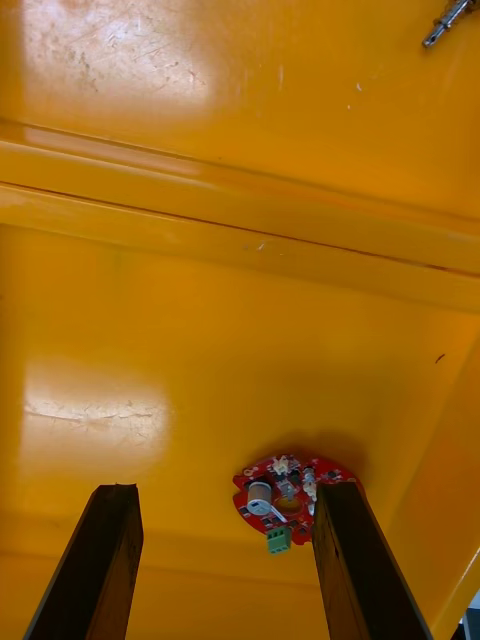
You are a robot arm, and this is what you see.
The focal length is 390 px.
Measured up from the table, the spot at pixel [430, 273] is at 65 millimetres.
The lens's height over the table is 217 millimetres.
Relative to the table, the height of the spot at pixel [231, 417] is 0 millimetres.
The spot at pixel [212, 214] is 64 millimetres above the table.
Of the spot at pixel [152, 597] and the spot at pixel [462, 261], the spot at pixel [152, 597] is lower.
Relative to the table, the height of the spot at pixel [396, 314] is 0 millimetres.
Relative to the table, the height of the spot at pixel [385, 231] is 65 millimetres.
